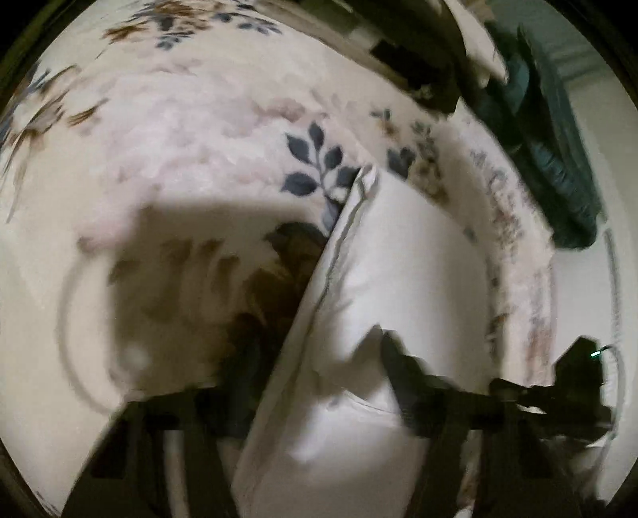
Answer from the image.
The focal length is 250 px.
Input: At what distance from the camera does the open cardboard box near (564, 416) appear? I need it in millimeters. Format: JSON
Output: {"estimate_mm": null}
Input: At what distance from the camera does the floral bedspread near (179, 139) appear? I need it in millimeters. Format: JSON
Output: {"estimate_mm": 114}
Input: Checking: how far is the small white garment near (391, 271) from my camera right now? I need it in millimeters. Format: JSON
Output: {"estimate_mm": 163}
